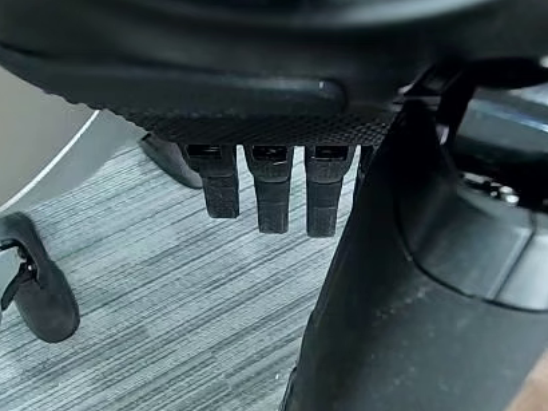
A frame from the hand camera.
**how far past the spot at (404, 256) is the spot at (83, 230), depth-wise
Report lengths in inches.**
That's about 18.9 in.

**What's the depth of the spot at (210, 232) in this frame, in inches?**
The spot at (210, 232) sits about 21.7 in away.

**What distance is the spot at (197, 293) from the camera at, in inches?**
It's about 21.8 in away.

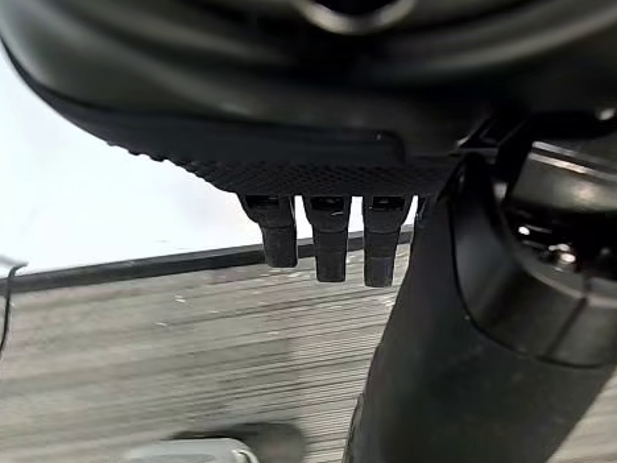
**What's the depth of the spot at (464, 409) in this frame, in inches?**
The spot at (464, 409) sits about 2.0 in away.

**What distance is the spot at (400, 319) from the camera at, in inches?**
It's about 2.4 in away.

